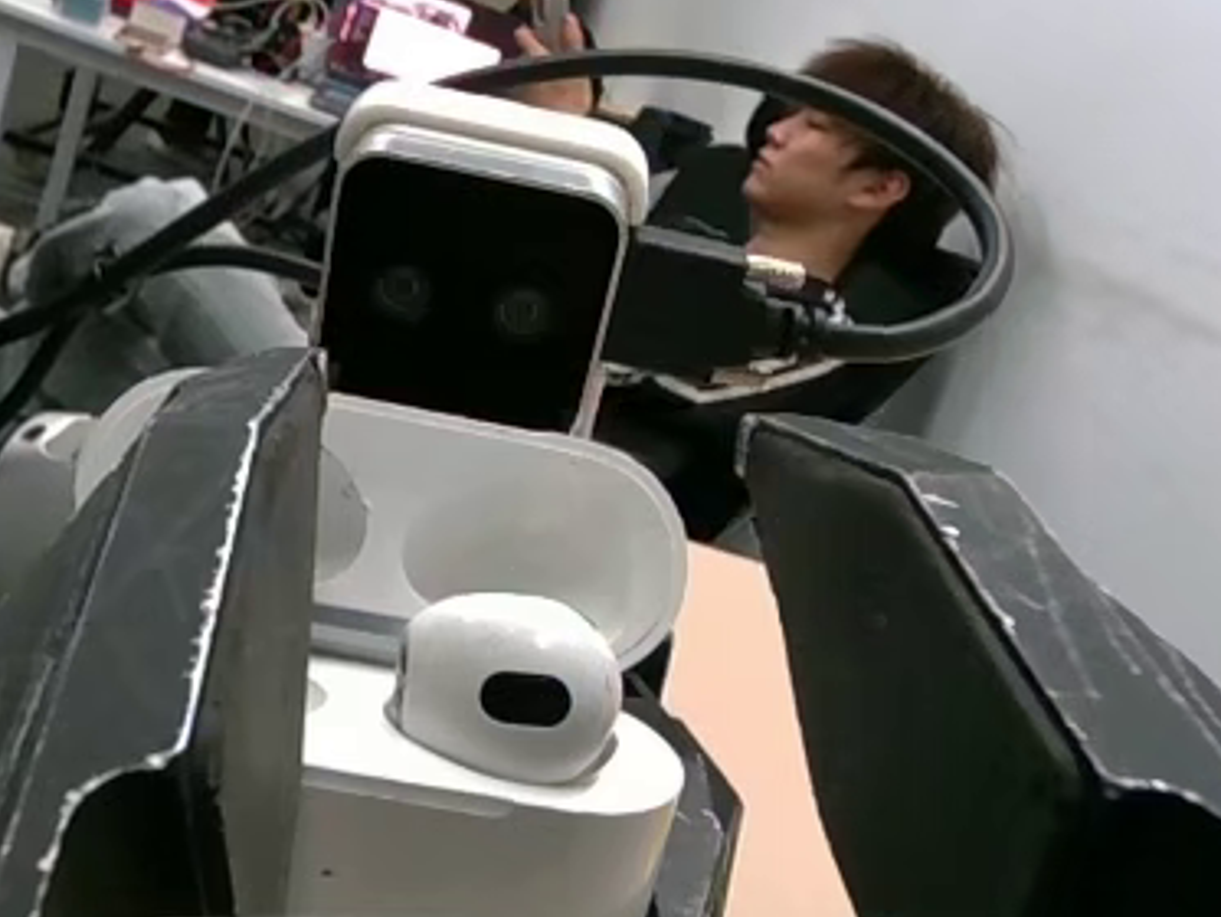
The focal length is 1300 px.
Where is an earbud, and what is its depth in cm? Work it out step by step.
Pixel: (512, 689)
Endpoints: (402, 663), (620, 707)
Apparent size = sqrt((620 - 402)**2 + (707 - 663)**2) = 222 px
Real size ~ 2.0 cm
Depth = focal length * real size / apparent size = 1300 * 2.0 / 222 = 11.7 cm
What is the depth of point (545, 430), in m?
0.187
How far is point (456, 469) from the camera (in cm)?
16.6
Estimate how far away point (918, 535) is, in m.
0.073
